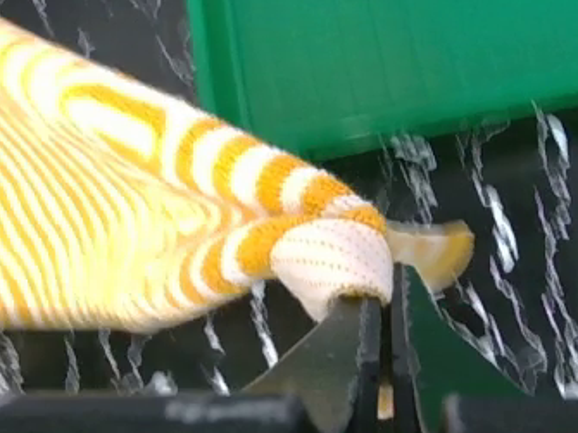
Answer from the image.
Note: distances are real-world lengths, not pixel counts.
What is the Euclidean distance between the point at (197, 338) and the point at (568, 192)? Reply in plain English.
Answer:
Roughly 28.3 centimeters.
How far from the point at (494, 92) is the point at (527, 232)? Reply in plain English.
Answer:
It comes to 10.2 centimeters.
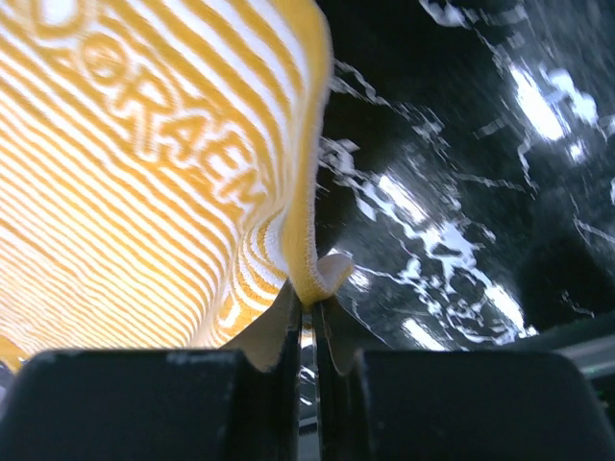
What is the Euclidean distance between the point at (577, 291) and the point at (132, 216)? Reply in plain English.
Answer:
Roughly 31.4 centimeters.
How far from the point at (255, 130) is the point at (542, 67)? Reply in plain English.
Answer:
It comes to 14.6 centimeters.
